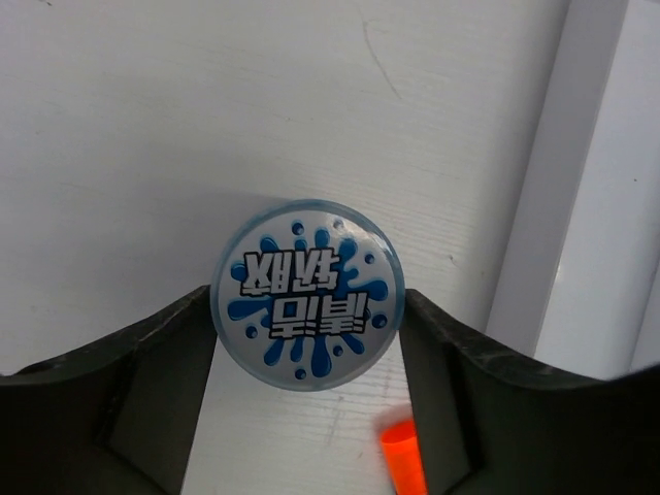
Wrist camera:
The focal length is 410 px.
[request] how far away is point x=553, y=45 from the camera in this shot
Roughly is fine. Write numbers in words.
[reply] Two hundred four millimetres
[request] I'd like the distance from the camera to point x=155, y=345. Roughly is fine. Write numbers in words.
[reply] Ninety-three millimetres
[request] distance from point x=553, y=45 to point x=551, y=291? Roughly is fine. Write numbers in words.
[reply] One hundred twenty-seven millimetres
